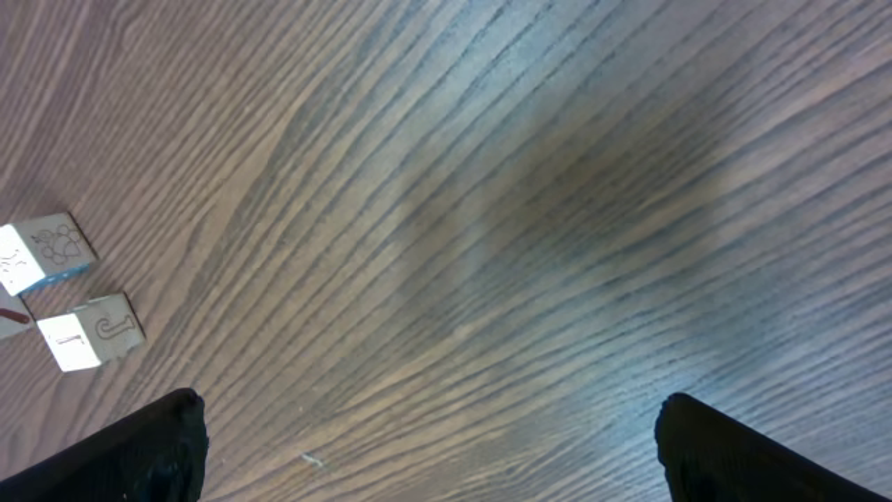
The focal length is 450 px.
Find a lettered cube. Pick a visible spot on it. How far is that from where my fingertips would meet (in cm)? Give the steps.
Where the fingertips would meet: pixel (441, 415), depth ~ 9.5 cm
Lettered cube: pixel (91, 335), depth ~ 23.3 cm
Ahead = object depth - fingertip depth = 23.3 - 9.5 = 13.8 cm
Right of the fingertips ~ -18.2 cm
Down from the fingertips ~ 1.0 cm
Distance = sqrt(ahead**2 + right**2 + down**2) = sqrt(13.8**2 + (-18.2)**2 + 1.0**2) = 22.9 cm
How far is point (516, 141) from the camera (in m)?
0.175
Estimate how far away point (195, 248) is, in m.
0.231
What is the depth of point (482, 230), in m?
0.189
